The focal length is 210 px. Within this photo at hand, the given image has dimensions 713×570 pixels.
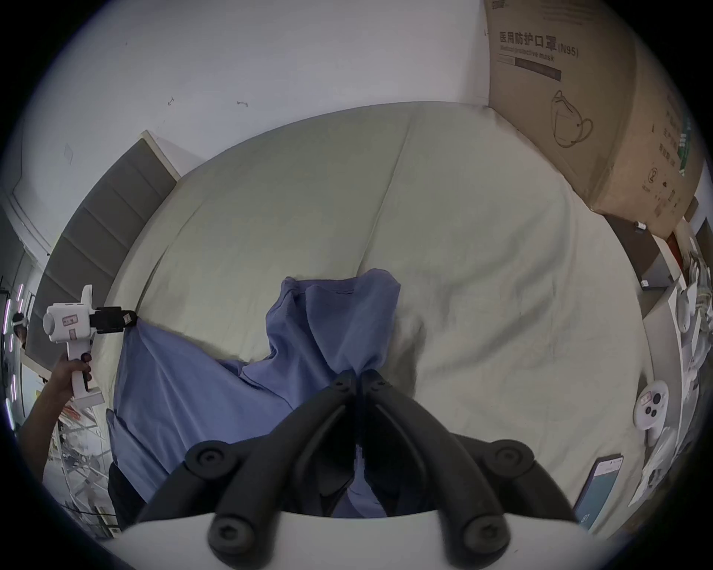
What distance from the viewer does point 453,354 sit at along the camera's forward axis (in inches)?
6.48

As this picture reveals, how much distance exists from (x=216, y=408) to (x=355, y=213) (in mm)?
295

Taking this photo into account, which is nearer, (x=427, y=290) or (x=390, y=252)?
(x=427, y=290)

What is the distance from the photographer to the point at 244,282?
254mm

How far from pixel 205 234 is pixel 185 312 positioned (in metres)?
0.173

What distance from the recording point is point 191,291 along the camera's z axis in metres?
0.275

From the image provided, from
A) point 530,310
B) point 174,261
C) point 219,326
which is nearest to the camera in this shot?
point 530,310

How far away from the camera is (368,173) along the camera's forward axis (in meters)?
0.315

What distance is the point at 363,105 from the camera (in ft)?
1.892

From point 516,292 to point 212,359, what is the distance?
0.344m

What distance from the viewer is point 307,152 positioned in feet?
1.364

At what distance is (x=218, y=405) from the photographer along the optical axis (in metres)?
0.176

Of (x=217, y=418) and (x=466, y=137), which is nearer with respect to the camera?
(x=217, y=418)

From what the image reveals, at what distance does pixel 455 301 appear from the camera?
18.7 centimetres

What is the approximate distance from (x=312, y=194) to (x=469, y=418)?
356 millimetres

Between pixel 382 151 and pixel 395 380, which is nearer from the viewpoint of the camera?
pixel 395 380

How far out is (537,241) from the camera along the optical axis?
196mm

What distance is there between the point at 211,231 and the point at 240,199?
0.090 metres

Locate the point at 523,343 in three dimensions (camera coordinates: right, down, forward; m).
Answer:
(0.157, 0.054, 0.152)

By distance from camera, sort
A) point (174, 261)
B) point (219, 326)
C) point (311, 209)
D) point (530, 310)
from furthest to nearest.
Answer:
point (174, 261) → point (311, 209) → point (219, 326) → point (530, 310)

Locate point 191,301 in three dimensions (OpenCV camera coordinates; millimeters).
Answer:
(-259, 25, 264)

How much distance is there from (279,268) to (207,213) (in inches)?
12.82

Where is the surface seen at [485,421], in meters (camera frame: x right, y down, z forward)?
(0.108, 0.114, 0.131)
